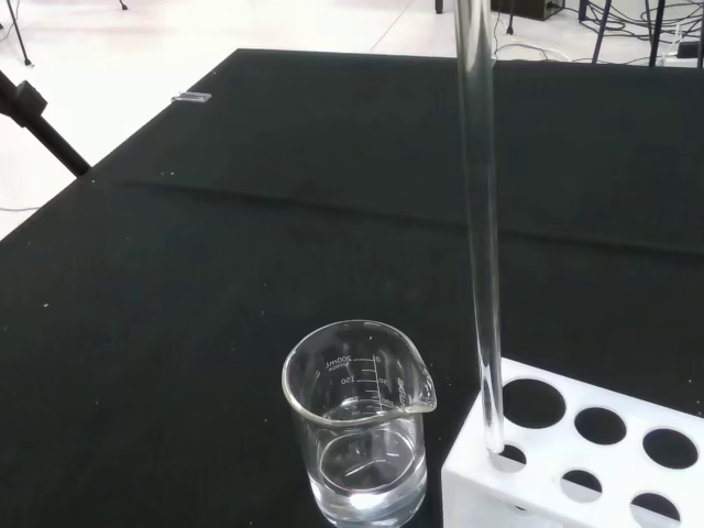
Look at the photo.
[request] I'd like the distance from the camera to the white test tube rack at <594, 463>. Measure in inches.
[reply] 11.0 inches
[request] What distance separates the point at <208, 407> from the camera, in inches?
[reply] 17.3 inches
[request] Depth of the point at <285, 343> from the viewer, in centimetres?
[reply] 47.7 centimetres
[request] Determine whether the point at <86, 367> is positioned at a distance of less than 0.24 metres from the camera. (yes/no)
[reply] No
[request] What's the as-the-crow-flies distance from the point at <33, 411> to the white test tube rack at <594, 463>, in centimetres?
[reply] 35.8 centimetres
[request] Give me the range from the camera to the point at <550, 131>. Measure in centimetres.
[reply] 66.4 centimetres
